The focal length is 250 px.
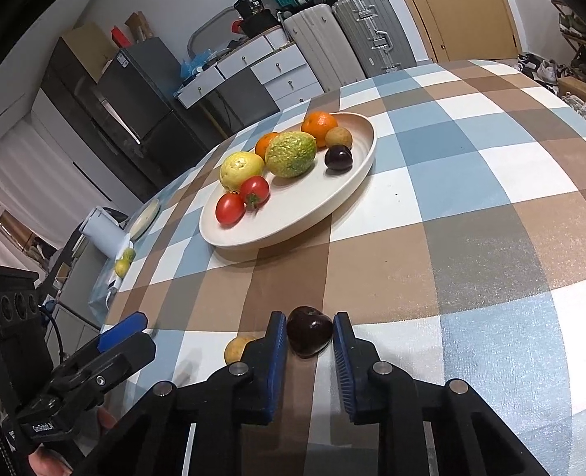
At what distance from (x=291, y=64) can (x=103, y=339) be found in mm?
1718

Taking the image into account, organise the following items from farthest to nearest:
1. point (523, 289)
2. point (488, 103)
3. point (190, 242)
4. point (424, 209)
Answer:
point (190, 242) > point (488, 103) > point (424, 209) > point (523, 289)

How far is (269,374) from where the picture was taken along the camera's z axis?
3.01 inches

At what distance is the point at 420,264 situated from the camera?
0.422ft

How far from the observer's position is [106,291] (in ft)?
2.347

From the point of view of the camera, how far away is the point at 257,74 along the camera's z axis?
4.747 feet

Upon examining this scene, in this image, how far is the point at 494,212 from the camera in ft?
0.391

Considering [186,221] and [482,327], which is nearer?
[482,327]

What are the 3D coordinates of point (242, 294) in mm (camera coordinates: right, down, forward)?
(-39, 43, 189)

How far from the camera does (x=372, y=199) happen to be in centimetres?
18.2

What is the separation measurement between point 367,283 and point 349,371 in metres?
0.070

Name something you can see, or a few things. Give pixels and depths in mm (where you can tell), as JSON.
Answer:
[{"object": "small yellow-brown fruit", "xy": [236, 348]}, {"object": "dark plum", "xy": [309, 331], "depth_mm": 117}, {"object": "cream plate", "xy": [337, 188]}]

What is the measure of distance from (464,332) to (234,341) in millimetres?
122

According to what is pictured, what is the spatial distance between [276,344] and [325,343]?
37 millimetres

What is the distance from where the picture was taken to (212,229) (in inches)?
9.61

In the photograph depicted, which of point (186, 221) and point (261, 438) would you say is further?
point (186, 221)

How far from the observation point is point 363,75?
1.338 m

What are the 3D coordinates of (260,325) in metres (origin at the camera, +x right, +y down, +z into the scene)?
(-0.022, 0.058, 0.160)
